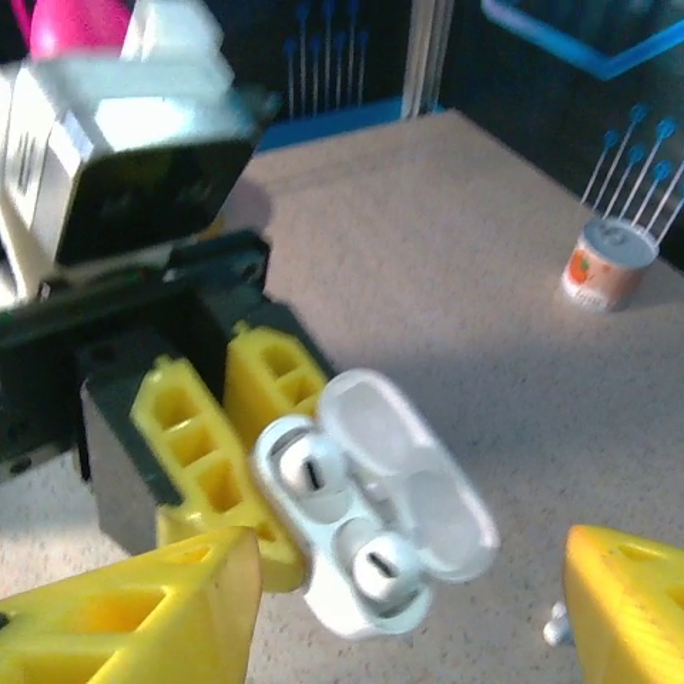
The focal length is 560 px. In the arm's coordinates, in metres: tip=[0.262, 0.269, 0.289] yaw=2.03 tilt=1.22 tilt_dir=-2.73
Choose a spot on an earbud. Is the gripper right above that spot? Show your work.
Earbud: pixel (384, 566)
Going straight down, the gripper lands at: (384, 639)
Error right in the image ≈ -0.001 m
Error up in the image ≈ 0.013 m
Image right, in the arm's axes = (cos(yaw), sin(yaw)) = (cos(2.03), sin(2.03)) = (-0.443, 0.896)
Image up, in the arm's axes = (-sin(yaw), cos(yaw)) = (-0.896, -0.443)
Move = error right × image right + error up × image up = -0.001 × (-0.443, 0.896) + 0.013 × (-0.896, -0.443) = (-0.011, -0.007) m
Target = tip + move = (0.262, 0.269) + (-0.011, -0.007) = (0.251, 0.262) m
Distance to move = √((-0.011)² + (-0.007)²) = 0.013 m
Lined up (within 0.02 m)? 0.013 < 0.02, so yes
